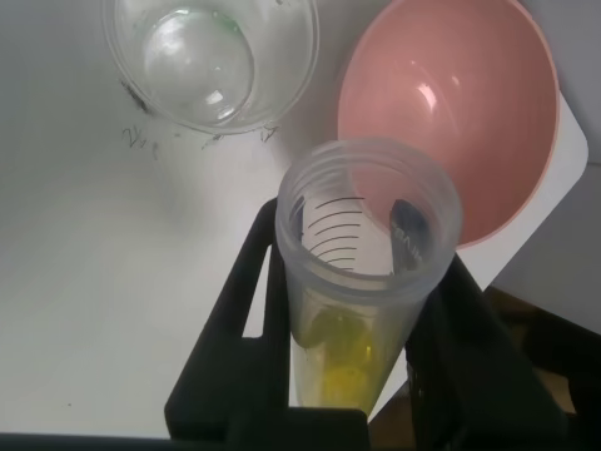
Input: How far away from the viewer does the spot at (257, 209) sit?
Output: 27.8 cm
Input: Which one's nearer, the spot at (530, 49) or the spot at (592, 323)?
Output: the spot at (530, 49)
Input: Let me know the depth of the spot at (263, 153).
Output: 27.1 cm
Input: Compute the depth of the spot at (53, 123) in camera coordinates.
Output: 23.2 cm
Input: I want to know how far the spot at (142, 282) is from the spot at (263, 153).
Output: 11.5 cm
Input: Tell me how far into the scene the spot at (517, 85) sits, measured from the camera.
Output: 25.7 cm
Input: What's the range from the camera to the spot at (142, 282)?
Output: 26.3 cm
